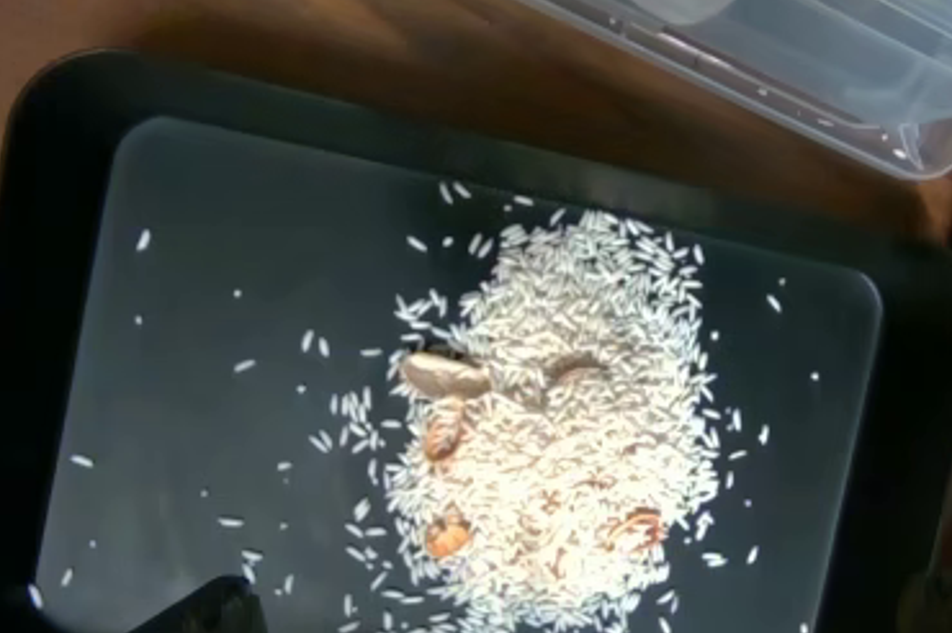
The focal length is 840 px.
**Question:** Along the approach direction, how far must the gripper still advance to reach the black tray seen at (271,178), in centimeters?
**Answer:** 17.1 cm

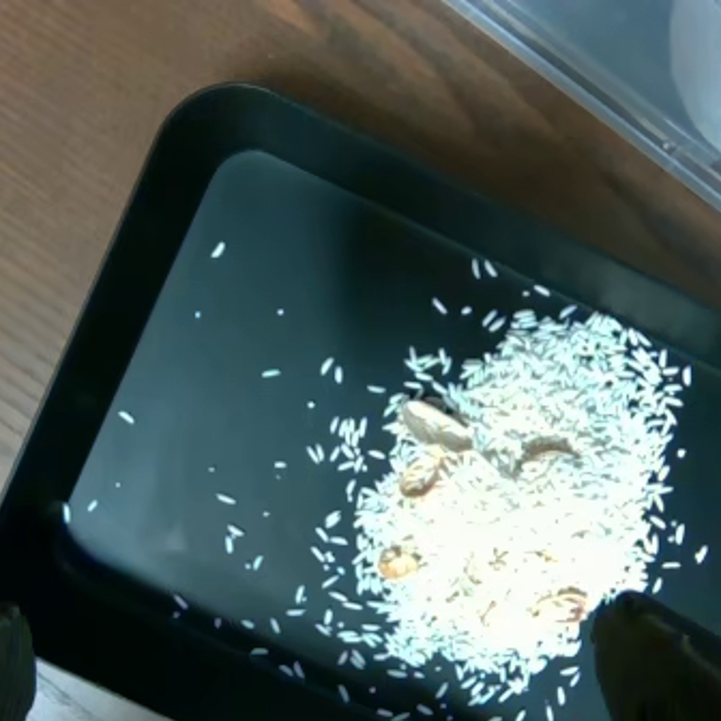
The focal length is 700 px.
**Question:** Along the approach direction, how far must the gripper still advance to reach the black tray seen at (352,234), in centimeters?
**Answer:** 16.8 cm

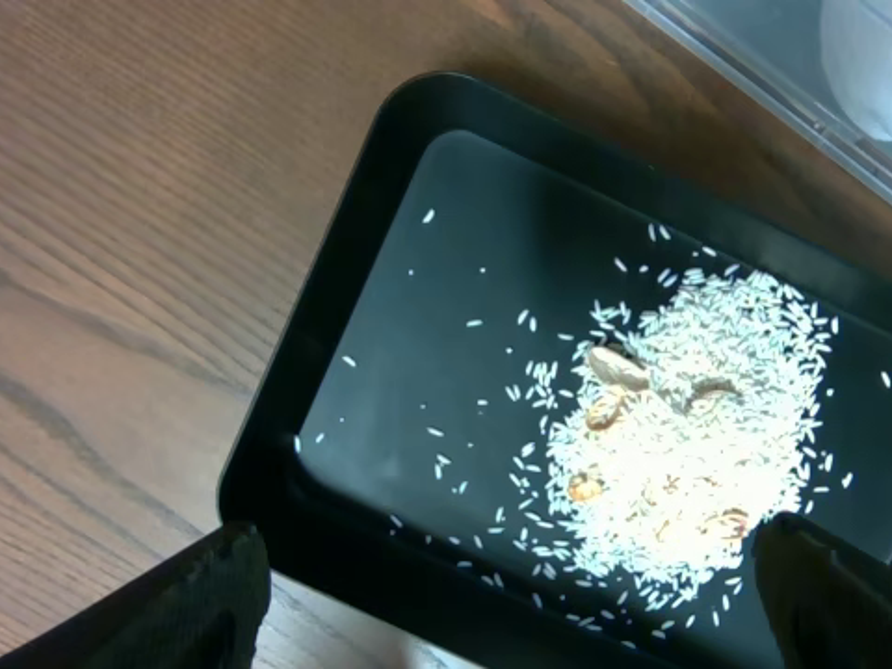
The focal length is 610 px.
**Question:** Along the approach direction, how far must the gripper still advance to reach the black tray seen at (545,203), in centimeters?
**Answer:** 16.8 cm

